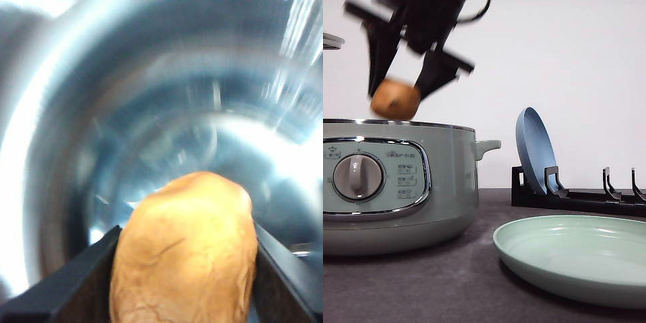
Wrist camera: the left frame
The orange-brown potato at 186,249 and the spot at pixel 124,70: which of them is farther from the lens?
the spot at pixel 124,70
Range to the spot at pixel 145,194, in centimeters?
13.6 centimeters
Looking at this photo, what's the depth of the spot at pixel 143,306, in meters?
0.085 meters
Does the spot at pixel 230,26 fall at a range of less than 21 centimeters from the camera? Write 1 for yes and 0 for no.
1
